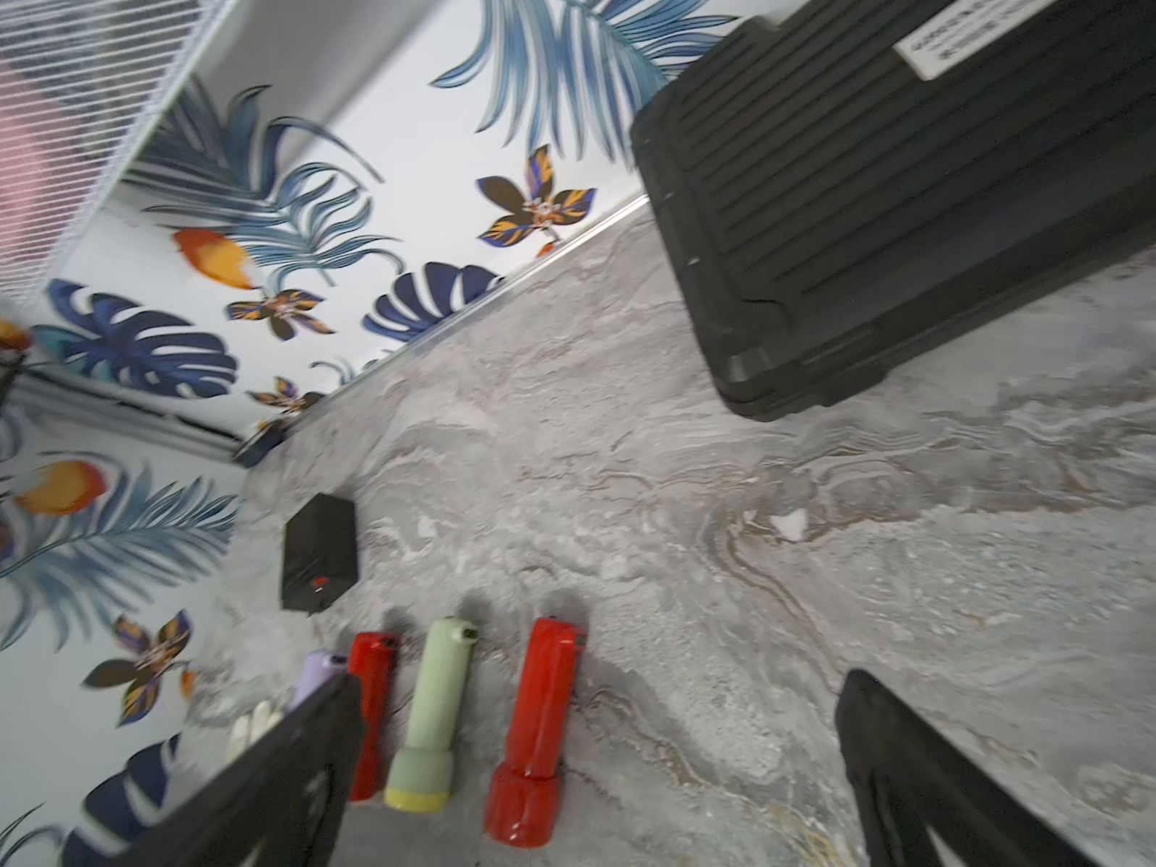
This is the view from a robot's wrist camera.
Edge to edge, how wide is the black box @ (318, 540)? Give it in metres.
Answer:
0.081 metres
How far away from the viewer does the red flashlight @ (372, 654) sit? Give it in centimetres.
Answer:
43.7 centimetres
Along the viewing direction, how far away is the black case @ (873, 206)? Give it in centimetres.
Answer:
25.9 centimetres
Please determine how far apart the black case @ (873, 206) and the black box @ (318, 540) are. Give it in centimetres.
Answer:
56.6 centimetres
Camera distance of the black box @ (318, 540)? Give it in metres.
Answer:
0.520 metres
